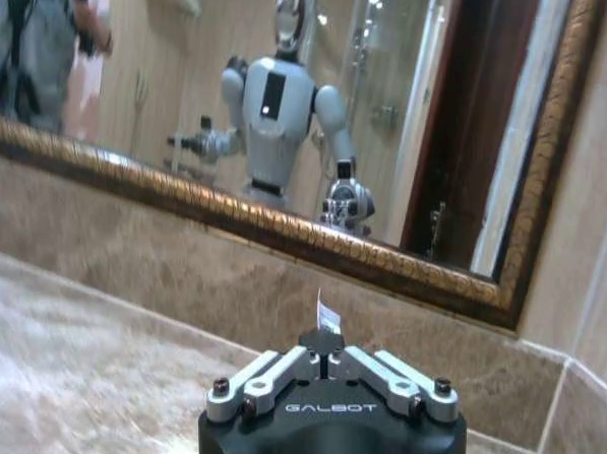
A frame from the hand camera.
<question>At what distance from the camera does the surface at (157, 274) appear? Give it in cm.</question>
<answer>roughly 54.1 centimeters</answer>
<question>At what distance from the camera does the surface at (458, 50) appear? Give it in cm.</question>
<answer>roughly 151.5 centimeters</answer>
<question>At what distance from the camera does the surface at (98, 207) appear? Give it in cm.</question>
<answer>roughly 54.2 centimeters</answer>
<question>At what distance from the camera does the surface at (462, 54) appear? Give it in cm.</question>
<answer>roughly 151.5 centimeters</answer>
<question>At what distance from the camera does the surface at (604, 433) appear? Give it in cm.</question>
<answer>roughly 40.7 centimeters</answer>
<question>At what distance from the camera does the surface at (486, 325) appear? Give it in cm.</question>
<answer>roughly 49.8 centimeters</answer>
